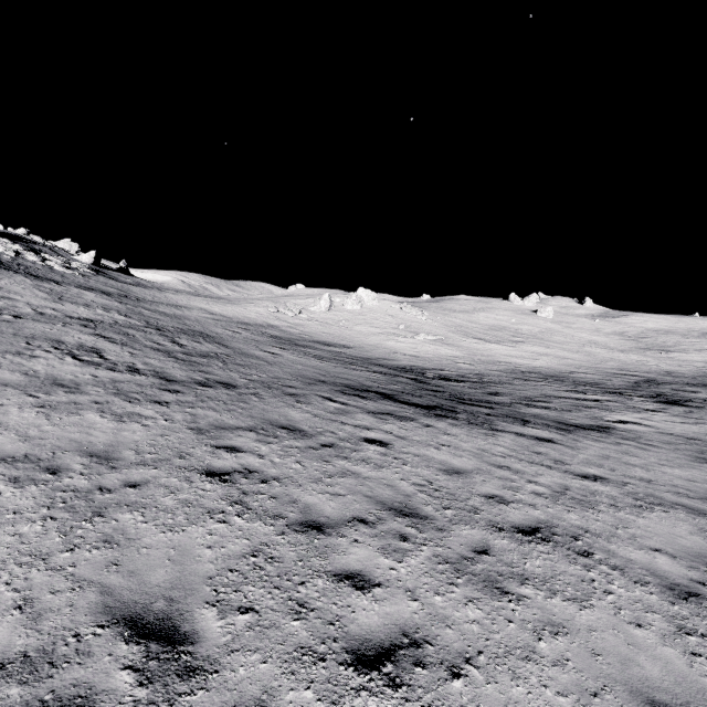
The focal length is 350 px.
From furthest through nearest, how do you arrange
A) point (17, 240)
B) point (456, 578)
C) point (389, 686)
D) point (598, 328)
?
point (598, 328) → point (17, 240) → point (456, 578) → point (389, 686)

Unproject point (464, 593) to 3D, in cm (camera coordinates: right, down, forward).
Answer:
(150, 324, 477)

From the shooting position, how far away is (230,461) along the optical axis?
7.18 metres

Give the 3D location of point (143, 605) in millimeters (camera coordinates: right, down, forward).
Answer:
(-2296, 2754, 3857)

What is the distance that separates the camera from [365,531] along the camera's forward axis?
5.72 metres

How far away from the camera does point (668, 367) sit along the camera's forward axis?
4378 centimetres

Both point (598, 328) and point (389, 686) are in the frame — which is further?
point (598, 328)

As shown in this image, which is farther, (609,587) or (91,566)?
(609,587)

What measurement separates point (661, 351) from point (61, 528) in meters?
71.8

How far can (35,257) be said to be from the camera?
33.6 meters

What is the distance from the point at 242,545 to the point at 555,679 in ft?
13.1

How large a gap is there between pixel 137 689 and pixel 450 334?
44081 millimetres

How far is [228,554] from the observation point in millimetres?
4781

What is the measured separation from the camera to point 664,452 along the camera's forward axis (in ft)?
42.3

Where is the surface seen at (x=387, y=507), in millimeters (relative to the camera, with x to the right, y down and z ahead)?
(620, 2835, 6504)

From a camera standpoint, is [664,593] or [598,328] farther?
[598,328]

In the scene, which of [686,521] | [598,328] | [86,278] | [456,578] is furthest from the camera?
[598,328]

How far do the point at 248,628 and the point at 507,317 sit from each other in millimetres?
70977

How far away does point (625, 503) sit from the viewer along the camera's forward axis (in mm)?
8250

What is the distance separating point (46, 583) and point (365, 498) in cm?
455

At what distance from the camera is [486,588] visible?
194 inches

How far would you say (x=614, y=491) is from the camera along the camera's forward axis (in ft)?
29.0

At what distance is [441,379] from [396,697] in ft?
65.5
